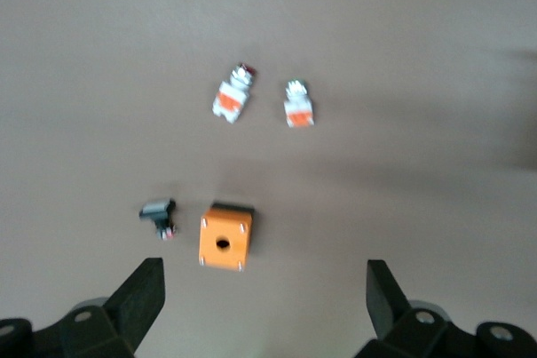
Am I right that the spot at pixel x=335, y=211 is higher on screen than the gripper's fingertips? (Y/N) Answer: Y.
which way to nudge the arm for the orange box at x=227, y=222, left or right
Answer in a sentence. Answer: Compared with the jaws, the orange box at x=227, y=222 is off to the left.
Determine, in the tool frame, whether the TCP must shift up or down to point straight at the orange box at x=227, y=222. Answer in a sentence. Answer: To aim directly at the orange box at x=227, y=222, the end effector must shift, in its own frame, down.
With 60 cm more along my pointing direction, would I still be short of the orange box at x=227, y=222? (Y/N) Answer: N.
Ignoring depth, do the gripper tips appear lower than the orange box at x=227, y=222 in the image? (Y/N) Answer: Y.
